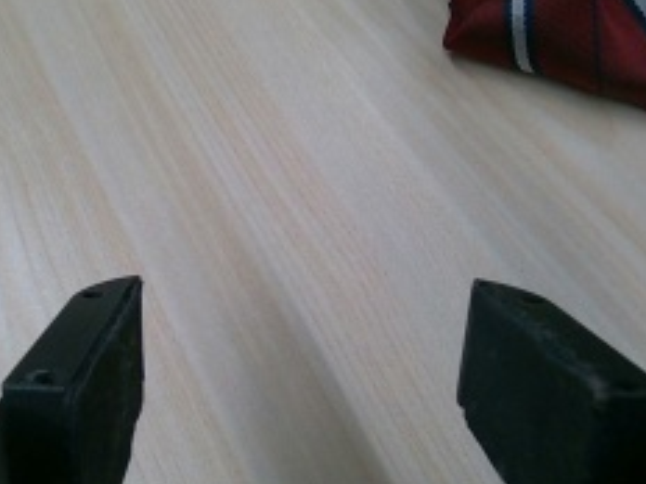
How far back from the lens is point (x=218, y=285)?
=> The camera is separated from point (x=218, y=285) by 0.165m.
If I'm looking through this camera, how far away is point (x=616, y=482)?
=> From where the picture was taken, point (x=616, y=482) is about 0.073m away.
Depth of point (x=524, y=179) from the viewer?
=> The picture puts point (x=524, y=179) at a depth of 0.177m.
